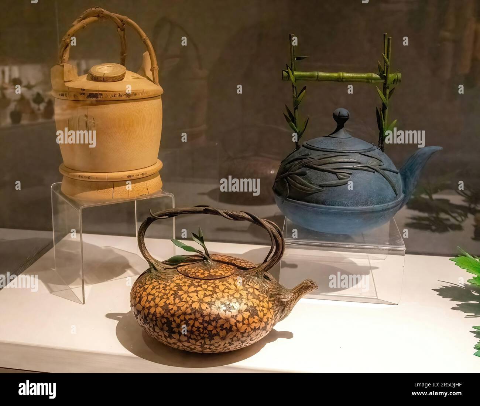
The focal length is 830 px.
1. Depth-wise, which is further back, the floral teapot at column 212, row 291 or the clear acrylic stand at column 346, row 264?
The clear acrylic stand
2. Depth-wise, which is further back, the blue ceramic teapot at column 345, row 182 or pixel column 222, row 7?
Pixel column 222, row 7
3. Depth-wise, which is further back, the teapot lid at column 102, row 83 or pixel column 189, row 168?
Pixel column 189, row 168
4. Depth-wise, which is further back, pixel column 108, row 347 or pixel column 274, row 59?
Pixel column 274, row 59
5. i need the depth for the bamboo teapot at column 108, row 119
1063 millimetres
6. Would the blue teapot lid at column 339, row 137 be more than 700 millimetres from the camera in this shot? Return a boolean.
True
